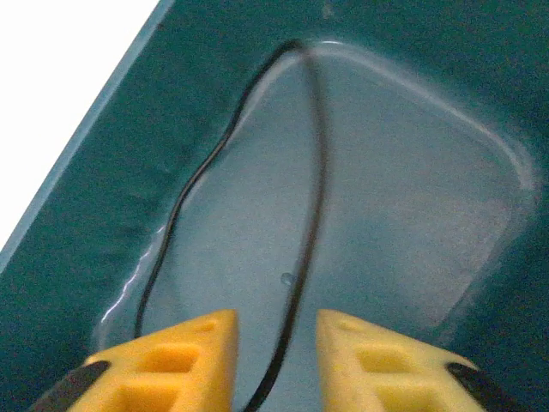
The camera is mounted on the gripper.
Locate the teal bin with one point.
column 77, row 172

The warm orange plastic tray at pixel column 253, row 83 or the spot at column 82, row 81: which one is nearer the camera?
I don't see the warm orange plastic tray anywhere in the frame.

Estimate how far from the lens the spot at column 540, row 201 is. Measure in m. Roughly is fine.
Somewhere near 0.13 m.

